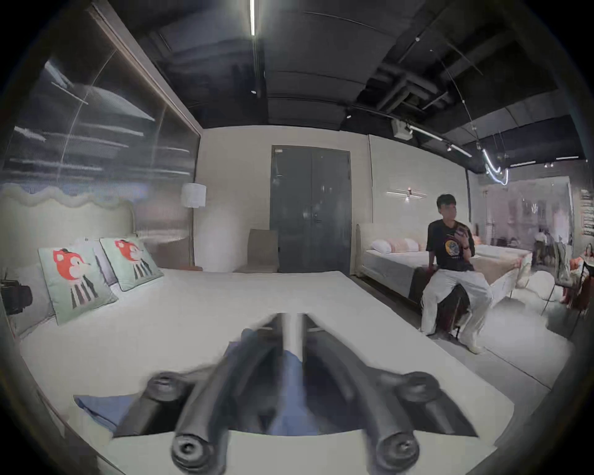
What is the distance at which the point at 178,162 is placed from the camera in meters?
2.10

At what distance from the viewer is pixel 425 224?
322.5 cm

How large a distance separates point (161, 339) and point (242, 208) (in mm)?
2606

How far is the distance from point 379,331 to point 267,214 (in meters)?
2.59

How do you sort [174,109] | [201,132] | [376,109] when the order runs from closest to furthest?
[174,109] < [376,109] < [201,132]

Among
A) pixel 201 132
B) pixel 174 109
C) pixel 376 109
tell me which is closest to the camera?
pixel 174 109

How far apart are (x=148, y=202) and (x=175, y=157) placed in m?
0.90

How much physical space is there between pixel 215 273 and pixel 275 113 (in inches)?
105.36

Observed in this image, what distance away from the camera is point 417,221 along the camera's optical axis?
319.6cm

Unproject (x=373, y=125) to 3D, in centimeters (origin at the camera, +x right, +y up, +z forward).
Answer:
(163.5, 241.1, 301.5)

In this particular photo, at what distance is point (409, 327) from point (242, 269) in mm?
1585

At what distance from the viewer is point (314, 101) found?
2.11 m

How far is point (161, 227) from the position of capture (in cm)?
181.0

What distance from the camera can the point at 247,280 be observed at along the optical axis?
46.02 inches

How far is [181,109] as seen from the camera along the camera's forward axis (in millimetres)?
1764

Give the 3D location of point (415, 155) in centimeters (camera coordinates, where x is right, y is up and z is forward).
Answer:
(266.6, 188.1, 310.8)

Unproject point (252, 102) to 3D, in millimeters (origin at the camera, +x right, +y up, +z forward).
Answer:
(-878, 2673, 2702)

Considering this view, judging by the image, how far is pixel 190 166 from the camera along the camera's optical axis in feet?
8.18

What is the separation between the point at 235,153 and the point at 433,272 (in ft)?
10.88

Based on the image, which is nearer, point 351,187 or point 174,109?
point 174,109

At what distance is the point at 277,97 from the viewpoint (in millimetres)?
2035

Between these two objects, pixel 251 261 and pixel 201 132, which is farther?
pixel 201 132

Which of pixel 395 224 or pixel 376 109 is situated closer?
pixel 376 109
